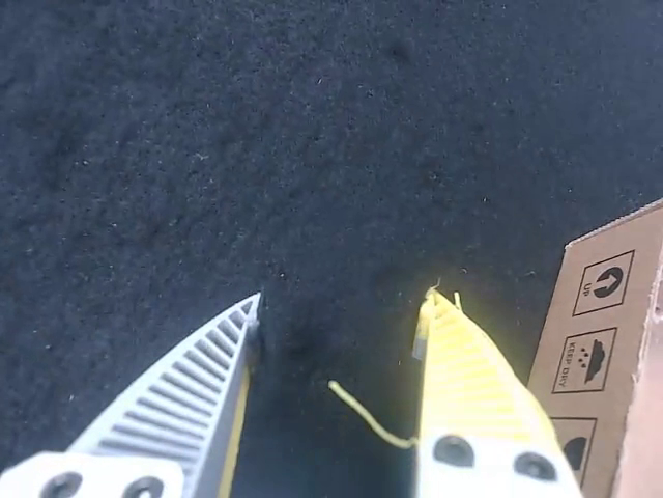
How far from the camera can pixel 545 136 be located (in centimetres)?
22.6

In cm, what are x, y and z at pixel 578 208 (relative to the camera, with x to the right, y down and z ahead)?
(11.7, -1.6, 21.5)

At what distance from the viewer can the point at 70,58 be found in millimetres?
180

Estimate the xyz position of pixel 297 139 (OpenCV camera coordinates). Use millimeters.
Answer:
(-9, -42, 191)

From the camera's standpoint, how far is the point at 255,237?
0.567ft

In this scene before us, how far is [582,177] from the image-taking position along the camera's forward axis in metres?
0.222

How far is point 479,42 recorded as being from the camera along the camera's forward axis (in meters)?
0.237

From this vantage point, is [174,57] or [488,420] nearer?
[488,420]

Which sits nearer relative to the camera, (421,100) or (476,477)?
(476,477)

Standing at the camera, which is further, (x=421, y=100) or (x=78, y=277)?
(x=421, y=100)

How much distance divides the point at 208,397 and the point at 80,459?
0.084 ft

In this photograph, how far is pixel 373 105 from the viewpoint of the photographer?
0.679 feet

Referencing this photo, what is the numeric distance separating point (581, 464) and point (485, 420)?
7.2 centimetres

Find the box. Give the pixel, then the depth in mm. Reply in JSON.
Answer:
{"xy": [610, 341], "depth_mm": 148}

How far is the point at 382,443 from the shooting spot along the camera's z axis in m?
0.159

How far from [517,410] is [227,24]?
186 millimetres

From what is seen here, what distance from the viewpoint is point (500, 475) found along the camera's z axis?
0.073m

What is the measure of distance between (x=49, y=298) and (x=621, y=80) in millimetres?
290
